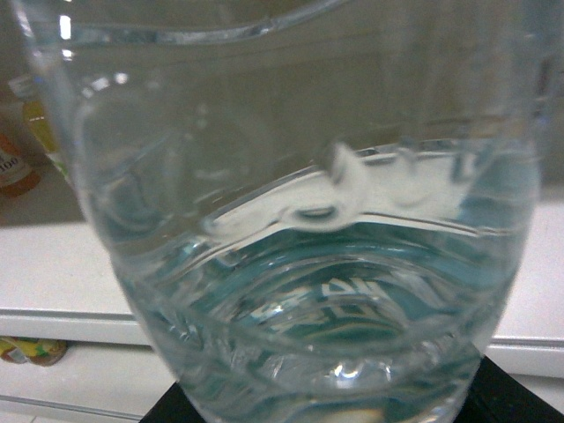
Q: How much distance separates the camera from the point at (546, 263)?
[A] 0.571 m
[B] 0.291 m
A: [B] 0.291 m
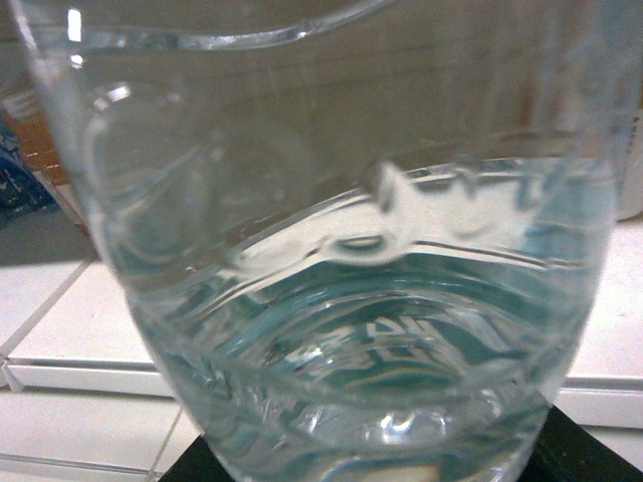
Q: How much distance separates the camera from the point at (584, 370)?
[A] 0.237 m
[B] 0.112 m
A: [A] 0.237 m
